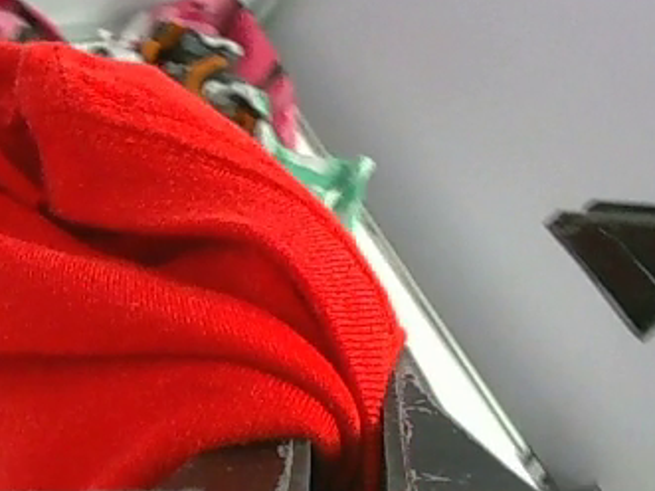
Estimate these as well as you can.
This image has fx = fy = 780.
1. I want to know how far the red cloth at (22, 258) is from the camera. In centimeters, please. Reply in plain English.
The red cloth at (22, 258) sits 10.8cm from the camera.
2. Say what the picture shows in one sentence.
The picture shows a close, tilted view of folded red knitted fabric, with colourful blurry items and a pale wall behind it.
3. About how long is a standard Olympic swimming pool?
An Olympic swimming pool is 50 metres long.
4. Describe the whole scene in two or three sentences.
A bright red knitted fabric with soft folds and a ribbed edge fills much of the left side of the view. Behind it are blurry pink, green and patterned items that look like more fabric, next to a plain greyish wall. Dark, scuffed shapes show at the bottom, and another dark object is at the right.
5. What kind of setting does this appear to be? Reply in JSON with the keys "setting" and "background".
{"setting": "indoors", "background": "plain greyish wall"}
